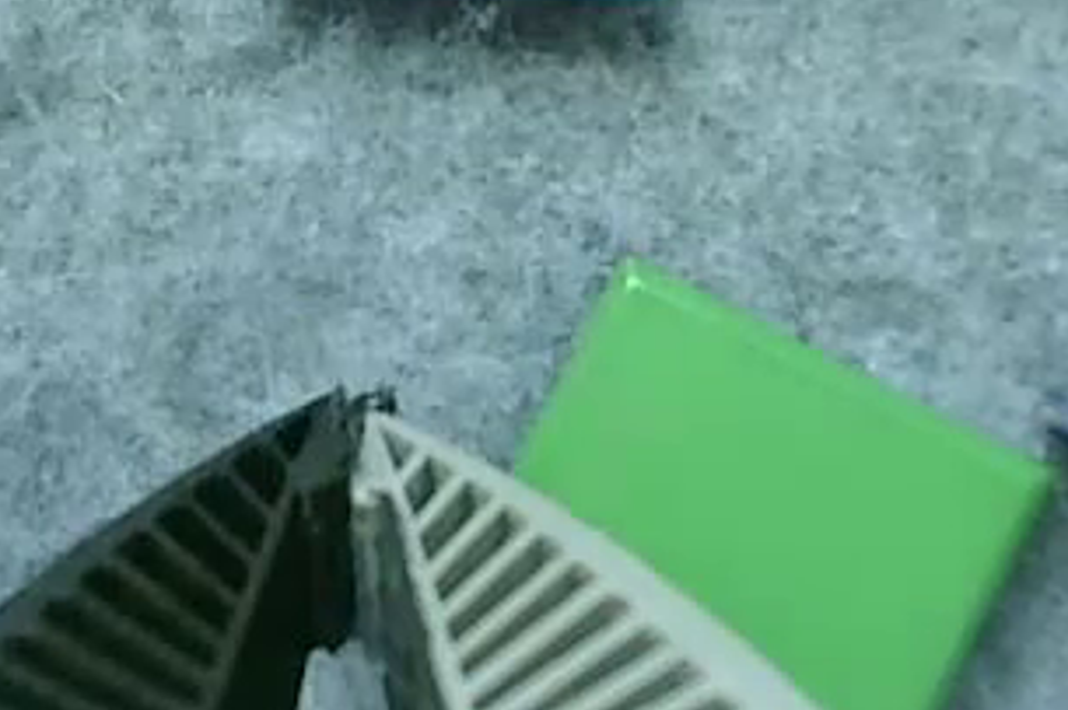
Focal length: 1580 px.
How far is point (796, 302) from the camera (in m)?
0.128
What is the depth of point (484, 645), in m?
0.097
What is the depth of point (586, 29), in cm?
13.2
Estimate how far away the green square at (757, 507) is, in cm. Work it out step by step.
Real span ~ 3.5 cm
Edges: (548, 400), (981, 623)
Span in the image = sqrt((981 - 548)**2 + (623 - 400)**2) = 487 px
Depth = focal length * real span / span in the image = 1580 * 3.5 / 487 = 11.4 cm
